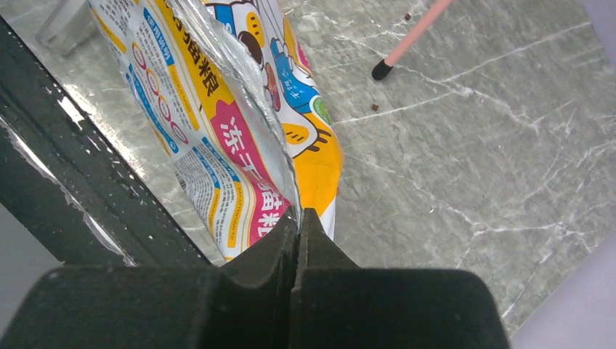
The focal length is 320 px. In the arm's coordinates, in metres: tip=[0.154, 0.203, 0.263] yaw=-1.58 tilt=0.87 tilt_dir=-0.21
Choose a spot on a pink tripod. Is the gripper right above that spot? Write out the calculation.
Pink tripod: at (386, 65)
Going straight down, the gripper lands at: (264, 183)
Gap right in the picture ≈ 0.155 m
Gap up in the picture ≈ 0.153 m
Picture right, in the arm's axes = (cos(yaw), sin(yaw)) = (cos(-1.58), sin(-1.58)) = (-0.009, -1.000)
Picture up, in the arm's axes = (-sin(yaw), cos(yaw)) = (1.000, -0.009)
Move = gap right · picture right + gap up · picture up = 0.155 · (-0.009, -1.000) + 0.153 · (1.000, -0.009) = (0.152, -0.156) m
Goal = tip + move = (0.154, 0.203) + (0.152, -0.156) = (0.306, 0.047) m
Length of the move = √(0.152² + (-0.156)²) = 0.218 m
Lined up (within 0.02 m)? 0.218 ≥ 0.02, so no
